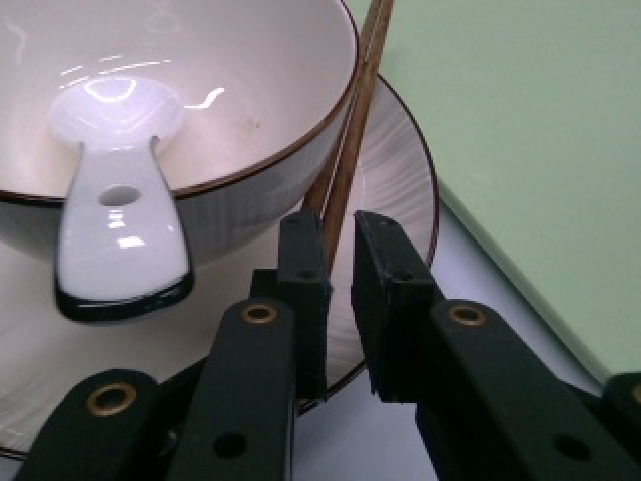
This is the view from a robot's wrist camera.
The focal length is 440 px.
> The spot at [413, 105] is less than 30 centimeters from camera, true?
Yes.
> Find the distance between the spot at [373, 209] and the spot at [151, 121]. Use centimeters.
About 8.5 centimeters apart.
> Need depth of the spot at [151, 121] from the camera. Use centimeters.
Its depth is about 14.7 centimeters.
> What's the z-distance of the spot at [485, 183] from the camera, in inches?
I'd say 7.7 inches.
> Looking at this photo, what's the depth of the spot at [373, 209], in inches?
That's 6.4 inches.
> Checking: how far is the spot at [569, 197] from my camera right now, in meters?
Looks like 0.199 meters.
